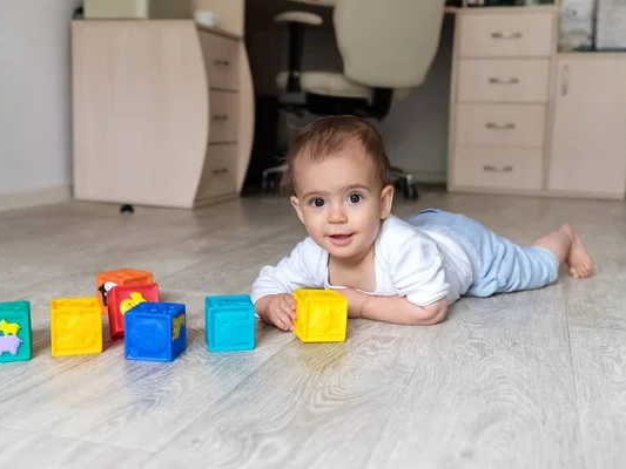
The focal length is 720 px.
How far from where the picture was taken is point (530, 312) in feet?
3.80

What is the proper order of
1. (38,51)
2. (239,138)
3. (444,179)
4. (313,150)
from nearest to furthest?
(313,150) → (38,51) → (239,138) → (444,179)

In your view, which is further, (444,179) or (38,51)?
(444,179)

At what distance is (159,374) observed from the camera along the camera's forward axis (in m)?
0.83

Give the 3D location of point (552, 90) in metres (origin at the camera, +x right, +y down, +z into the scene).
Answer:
(1.05, -0.63, 3.18)

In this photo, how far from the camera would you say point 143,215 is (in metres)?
2.25

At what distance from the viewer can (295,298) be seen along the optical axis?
1007 millimetres

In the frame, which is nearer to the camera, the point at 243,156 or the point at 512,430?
the point at 512,430

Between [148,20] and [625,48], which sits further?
[625,48]

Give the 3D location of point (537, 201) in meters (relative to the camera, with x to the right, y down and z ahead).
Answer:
(0.94, -0.14, 3.04)

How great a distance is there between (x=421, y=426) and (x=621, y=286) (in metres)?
0.84

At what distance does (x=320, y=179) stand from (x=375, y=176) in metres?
0.08

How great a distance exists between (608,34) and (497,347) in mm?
2644

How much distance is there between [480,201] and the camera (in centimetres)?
298

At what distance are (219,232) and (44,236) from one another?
0.44m

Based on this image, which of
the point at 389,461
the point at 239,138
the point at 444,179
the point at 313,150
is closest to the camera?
the point at 389,461

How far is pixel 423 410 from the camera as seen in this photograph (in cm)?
73

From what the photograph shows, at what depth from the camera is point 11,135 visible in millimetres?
2246

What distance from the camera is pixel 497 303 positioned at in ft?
4.00

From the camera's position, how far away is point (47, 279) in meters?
1.31

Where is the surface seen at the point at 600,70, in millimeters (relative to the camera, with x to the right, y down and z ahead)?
(1242, -707, 3135)

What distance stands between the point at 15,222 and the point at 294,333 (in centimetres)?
130

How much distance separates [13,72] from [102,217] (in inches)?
21.5
